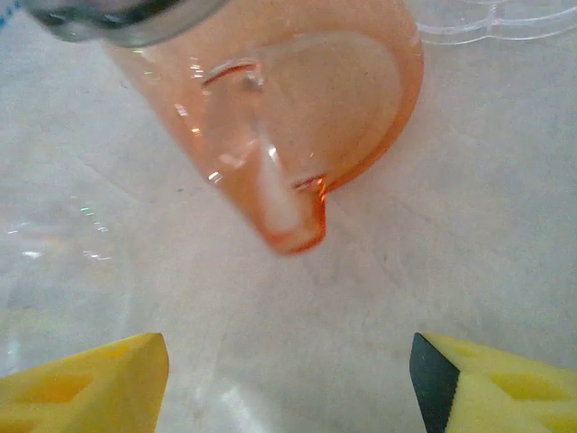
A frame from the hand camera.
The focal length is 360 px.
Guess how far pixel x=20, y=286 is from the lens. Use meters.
Around 0.205 meters.
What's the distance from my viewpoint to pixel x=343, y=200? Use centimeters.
I'd say 13.8 centimeters.
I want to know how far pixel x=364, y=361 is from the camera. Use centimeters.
Its depth is about 11.6 centimeters.
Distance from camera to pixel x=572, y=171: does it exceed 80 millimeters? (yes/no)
yes
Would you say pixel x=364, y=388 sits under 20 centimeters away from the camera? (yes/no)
yes
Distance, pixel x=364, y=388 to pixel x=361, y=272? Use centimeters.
About 3.7 centimeters.
